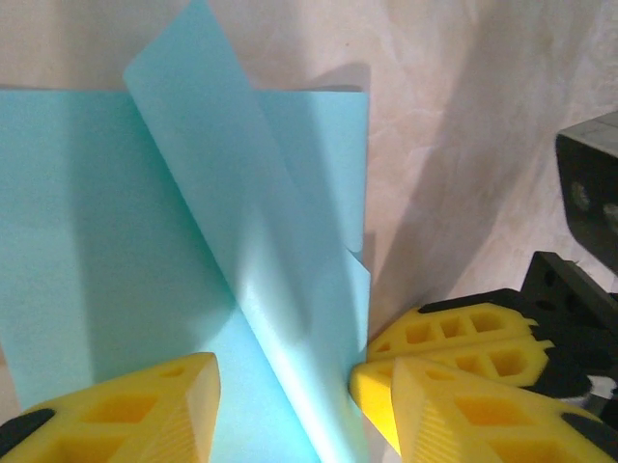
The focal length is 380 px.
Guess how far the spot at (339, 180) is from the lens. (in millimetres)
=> 117 millimetres
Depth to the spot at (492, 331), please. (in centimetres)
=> 13.1 centimetres
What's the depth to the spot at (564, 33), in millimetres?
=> 207 millimetres
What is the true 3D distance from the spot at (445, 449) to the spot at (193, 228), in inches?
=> 2.6 inches
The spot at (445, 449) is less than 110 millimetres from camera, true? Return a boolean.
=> True
